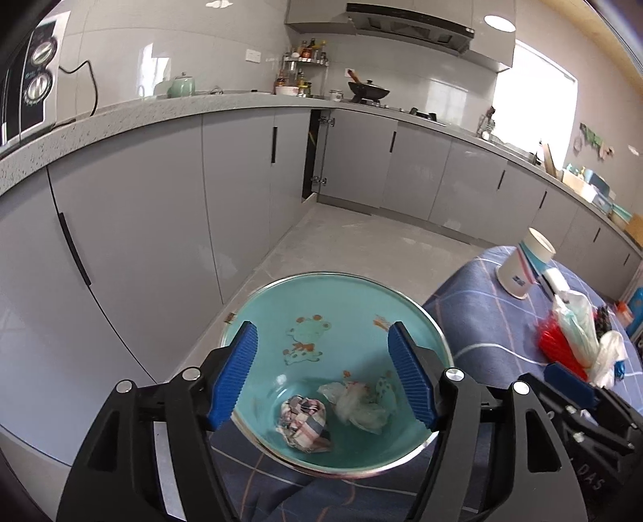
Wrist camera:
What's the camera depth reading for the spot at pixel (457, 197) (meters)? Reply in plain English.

It's roughly 1.501 m from the lens.

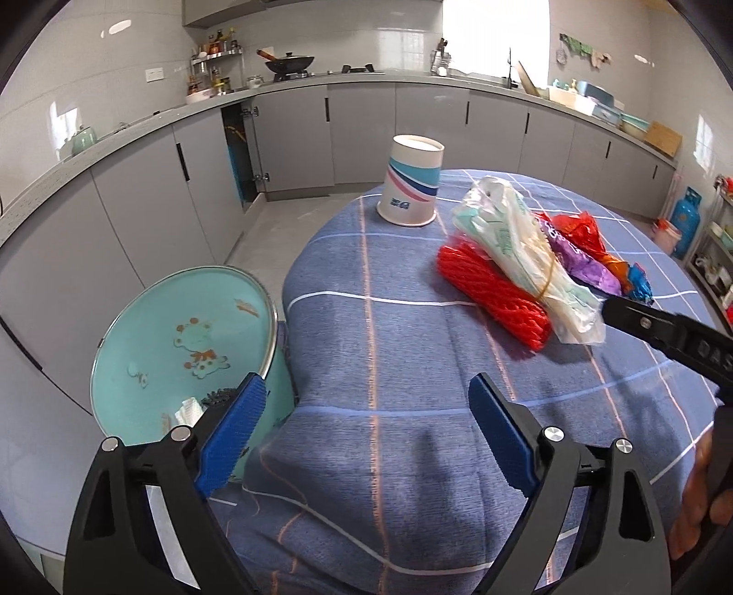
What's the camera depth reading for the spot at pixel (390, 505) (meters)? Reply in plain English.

It's roughly 0.106 m from the lens.

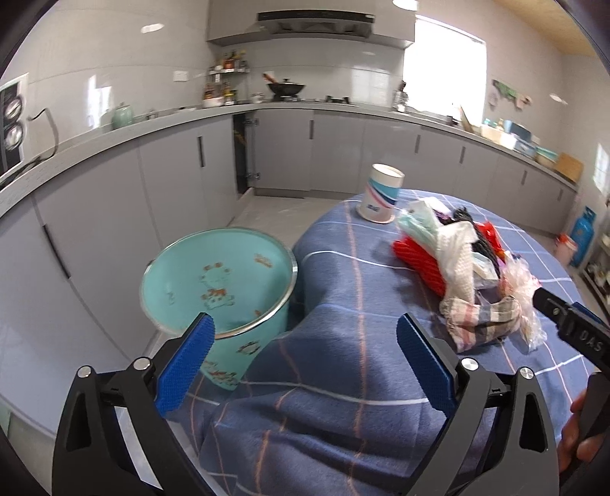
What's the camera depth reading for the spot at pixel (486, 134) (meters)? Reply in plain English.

It's roughly 1.512 m from the lens.

